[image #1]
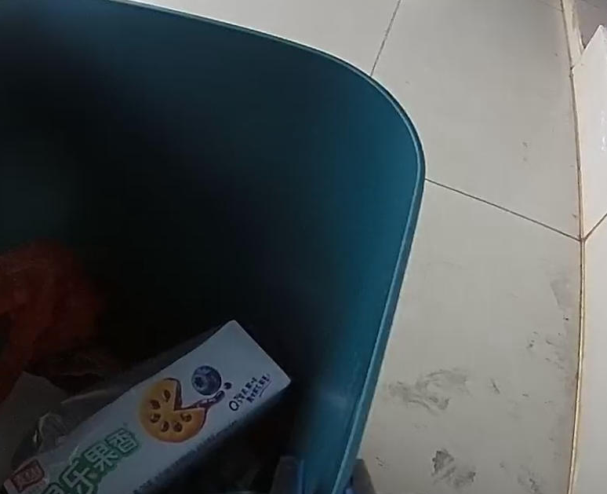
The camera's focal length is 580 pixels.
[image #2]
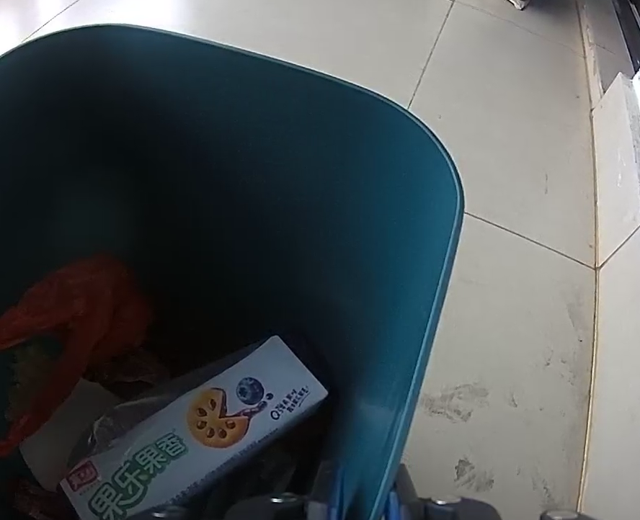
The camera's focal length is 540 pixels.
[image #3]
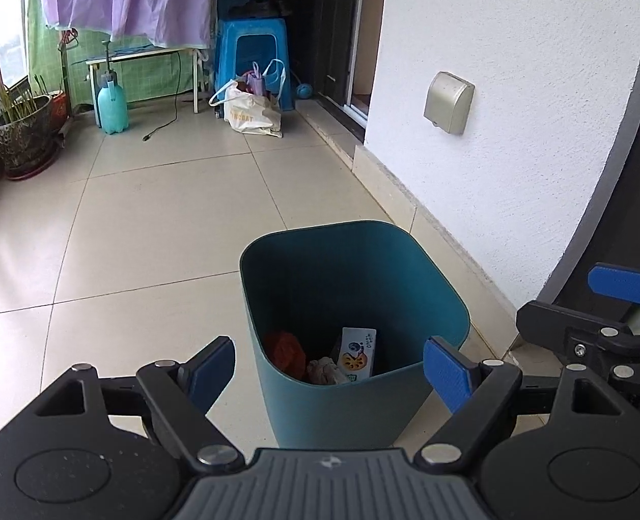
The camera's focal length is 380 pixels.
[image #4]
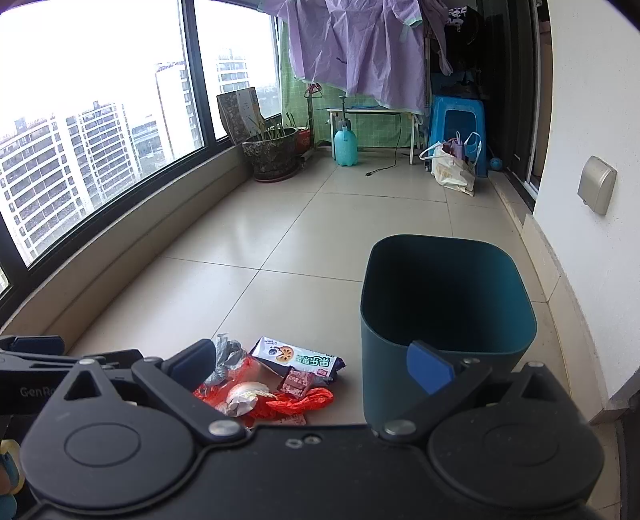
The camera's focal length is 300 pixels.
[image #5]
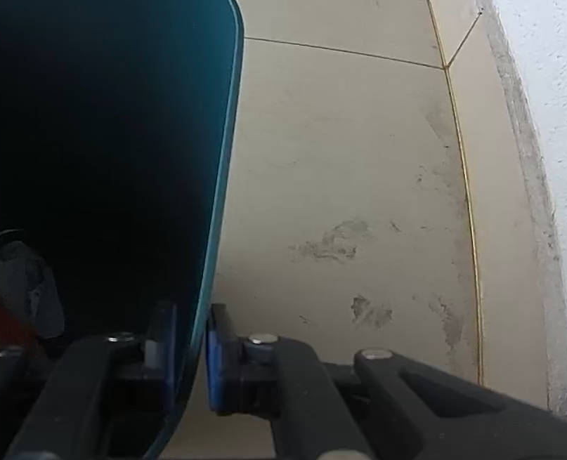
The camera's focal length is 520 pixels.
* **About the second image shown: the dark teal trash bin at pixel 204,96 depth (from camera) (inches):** 9
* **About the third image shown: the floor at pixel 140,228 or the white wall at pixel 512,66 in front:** white wall
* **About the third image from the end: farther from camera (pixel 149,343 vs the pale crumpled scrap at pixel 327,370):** pixel 149,343
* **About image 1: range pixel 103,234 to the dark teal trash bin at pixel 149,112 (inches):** 4
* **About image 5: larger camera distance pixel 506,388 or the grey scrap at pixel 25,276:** pixel 506,388
